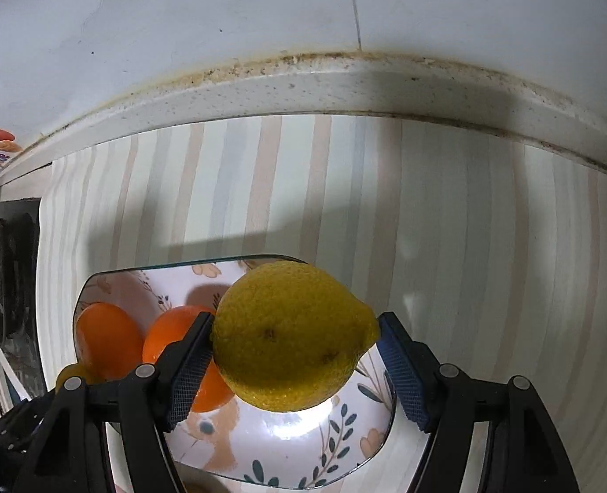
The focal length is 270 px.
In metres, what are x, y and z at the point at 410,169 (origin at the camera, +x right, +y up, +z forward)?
(0.066, 0.048, 0.154)

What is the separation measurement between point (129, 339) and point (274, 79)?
0.195 m

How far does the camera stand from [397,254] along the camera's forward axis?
0.153 meters

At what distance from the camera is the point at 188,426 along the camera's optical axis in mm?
169

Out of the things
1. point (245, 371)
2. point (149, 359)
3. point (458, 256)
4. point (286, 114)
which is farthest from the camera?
point (286, 114)

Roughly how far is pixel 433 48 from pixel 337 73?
57 millimetres

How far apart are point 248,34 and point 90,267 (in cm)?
25.4

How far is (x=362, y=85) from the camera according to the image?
135 mm

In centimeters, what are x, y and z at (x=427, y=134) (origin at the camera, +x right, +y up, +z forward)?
(8.0, 7.2, 15.2)

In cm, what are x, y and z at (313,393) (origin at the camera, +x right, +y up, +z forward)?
(0.4, -5.3, 8.9)

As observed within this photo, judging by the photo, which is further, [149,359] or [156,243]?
[156,243]

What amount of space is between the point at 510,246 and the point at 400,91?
0.382ft

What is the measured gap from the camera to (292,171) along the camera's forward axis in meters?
0.171

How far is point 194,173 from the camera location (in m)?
0.189

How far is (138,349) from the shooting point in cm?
15.9

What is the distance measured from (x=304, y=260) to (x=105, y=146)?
0.829 feet

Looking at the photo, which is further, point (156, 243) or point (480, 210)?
point (156, 243)

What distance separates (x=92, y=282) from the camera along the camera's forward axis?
0.591ft

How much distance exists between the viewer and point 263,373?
0.277 ft

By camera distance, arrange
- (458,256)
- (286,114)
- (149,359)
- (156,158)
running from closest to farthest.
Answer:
(149,359), (458,256), (286,114), (156,158)

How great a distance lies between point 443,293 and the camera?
145mm

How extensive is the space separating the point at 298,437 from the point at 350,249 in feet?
0.424

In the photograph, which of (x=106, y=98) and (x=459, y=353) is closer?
(x=459, y=353)
